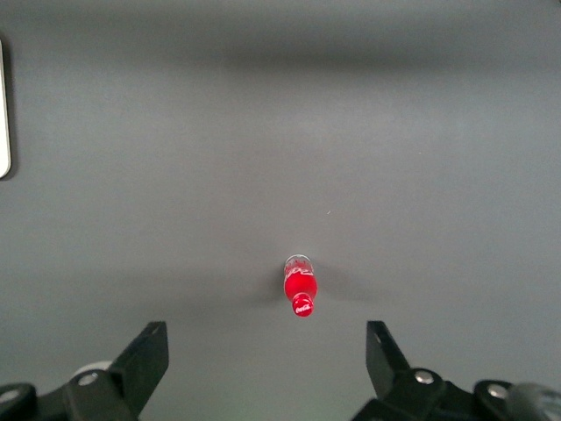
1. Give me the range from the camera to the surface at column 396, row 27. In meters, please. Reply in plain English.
The estimated depth of the surface at column 396, row 27 from the camera is 0.58 meters.
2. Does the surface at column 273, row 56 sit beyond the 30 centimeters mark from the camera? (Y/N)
Y
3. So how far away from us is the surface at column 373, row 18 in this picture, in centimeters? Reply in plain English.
From the lens, the surface at column 373, row 18 is about 58 centimeters away.
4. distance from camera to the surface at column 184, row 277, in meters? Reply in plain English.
The surface at column 184, row 277 appears at a camera distance of 0.64 meters.
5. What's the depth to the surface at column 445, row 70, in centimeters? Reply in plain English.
Along the camera's viewing axis, the surface at column 445, row 70 is 59 centimeters out.
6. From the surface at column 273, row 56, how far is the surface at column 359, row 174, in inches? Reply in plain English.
The straight-line distance between the surface at column 273, row 56 and the surface at column 359, row 174 is 10 inches.
